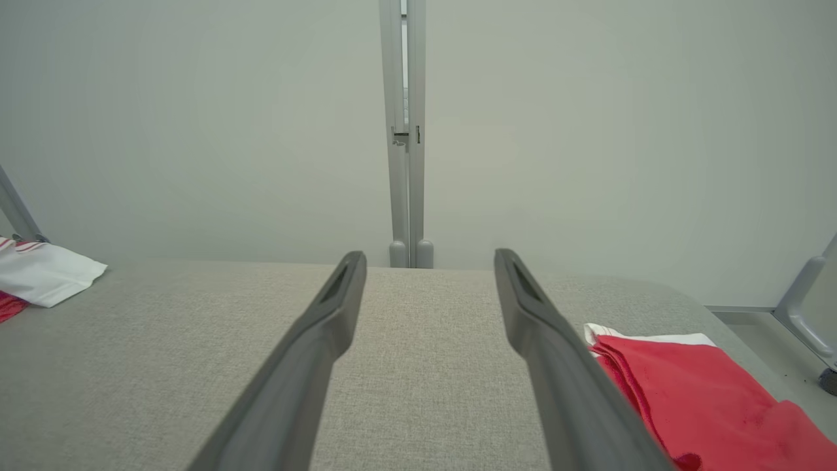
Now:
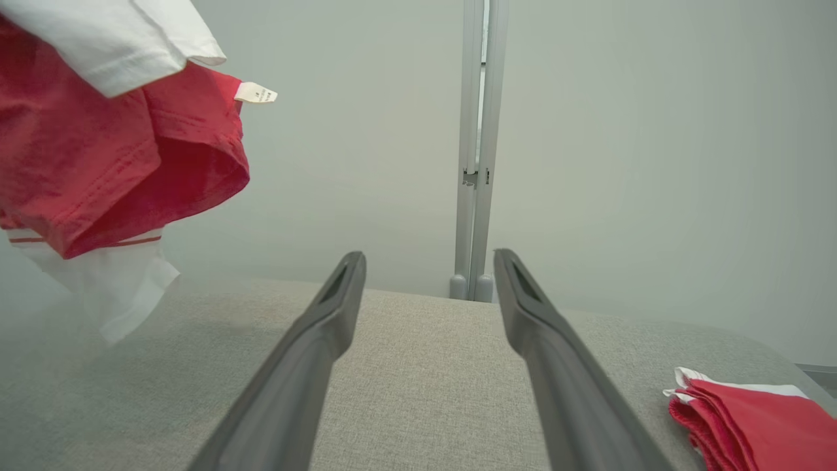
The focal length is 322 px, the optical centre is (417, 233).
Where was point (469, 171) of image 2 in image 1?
[398, 130]
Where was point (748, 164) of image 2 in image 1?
[674, 114]
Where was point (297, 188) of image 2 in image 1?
[211, 156]
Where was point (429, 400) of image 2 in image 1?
[330, 380]
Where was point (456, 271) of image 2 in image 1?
[395, 237]
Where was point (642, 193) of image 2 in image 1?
[573, 148]
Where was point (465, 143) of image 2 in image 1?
[391, 99]
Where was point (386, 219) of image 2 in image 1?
[315, 186]
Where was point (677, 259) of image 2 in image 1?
[608, 213]
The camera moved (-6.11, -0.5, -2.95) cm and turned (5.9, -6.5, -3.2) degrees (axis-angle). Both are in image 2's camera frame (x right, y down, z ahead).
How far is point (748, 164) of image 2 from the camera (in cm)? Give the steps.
Same point in image 1: (674, 114)
Lens distortion: too large to triangulate
Estimated depth ≈ 54.3 cm
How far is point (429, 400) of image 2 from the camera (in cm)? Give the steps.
Same point in image 1: (330, 380)
Lens distortion: small
With the camera's turn undone = (330, 380) rotated by (-5.9, 6.5, 3.2) degrees = (356, 413)
Shift in x = 356 − 429 = -73 px
Pixels from centre = 356 − 417 = -61 px
Depth = (focal length × move right − pixels from centre × move ahead) / shift = (322 × (-6.11) − (-61) × (-2.95)) / (-73) = (-1967.42 − 179.95) / (-73) = -2147.37 / (-73) = 29.4 cm
